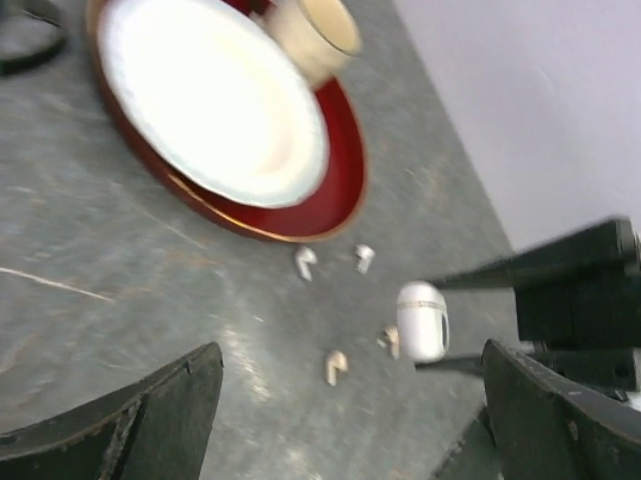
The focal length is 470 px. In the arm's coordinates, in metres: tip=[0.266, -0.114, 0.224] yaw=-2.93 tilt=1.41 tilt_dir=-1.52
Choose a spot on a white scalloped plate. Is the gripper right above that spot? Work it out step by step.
White scalloped plate: at (201, 82)
Going straight down, the gripper lands at: (123, 433)
Gap right in the image ≈ -0.003 m
Gap up in the image ≈ 0.299 m
Image right, in the arm's axes = (cos(yaw), sin(yaw)) = (cos(-2.93), sin(-2.93)) = (-0.978, -0.210)
Image up, in the arm's axes = (-sin(yaw), cos(yaw)) = (0.210, -0.978)
Move = gap right × image right + gap up × image up = -0.003 × (-0.978, -0.210) + 0.299 × (0.210, -0.978) = (0.066, -0.292) m
Goal = tip + move = (0.266, -0.114) + (0.066, -0.292) = (0.332, -0.406) m
Length of the move = √(0.066² + (-0.292)²) = 0.299 m
Lined up (within 0.02 m)? 0.299 ≥ 0.02, so no
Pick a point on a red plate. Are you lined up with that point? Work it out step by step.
Red plate: at (327, 213)
Going straight down, the gripper lands at: (123, 433)
Gap right in the image ≈ 0.159 m
Gap up in the image ≈ 0.246 m
Image right, in the arm's axes = (cos(yaw), sin(yaw)) = (cos(-2.93), sin(-2.93)) = (-0.978, -0.210)
Image up, in the arm's axes = (-sin(yaw), cos(yaw)) = (0.210, -0.978)
Move = gap right × image right + gap up × image up = 0.159 × (-0.978, -0.210) + 0.246 × (0.210, -0.978) = (-0.104, -0.274) m
Goal = tip + move = (0.266, -0.114) + (-0.104, -0.274) = (0.162, -0.388) m
Length of the move = √((-0.104)² + (-0.274)²) = 0.293 m
Lined up (within 0.02 m)? 0.293 ≥ 0.02, so no
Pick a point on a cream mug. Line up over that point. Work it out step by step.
Cream mug: at (316, 32)
Going straight down, the gripper lands at: (123, 433)
Gap right in the image ≈ 0.072 m
Gap up in the image ≈ 0.369 m
Image right, in the arm's axes = (cos(yaw), sin(yaw)) = (cos(-2.93), sin(-2.93)) = (-0.978, -0.210)
Image up, in the arm's axes = (-sin(yaw), cos(yaw)) = (0.210, -0.978)
Move = gap right × image right + gap up × image up = 0.072 × (-0.978, -0.210) + 0.369 × (0.210, -0.978) = (0.007, -0.376) m
Goal = tip + move = (0.266, -0.114) + (0.007, -0.376) = (0.273, -0.490) m
Length of the move = √(0.007² + (-0.376)²) = 0.376 m
Already lined up (within 0.02 m)? 0.376 ≥ 0.02, so no
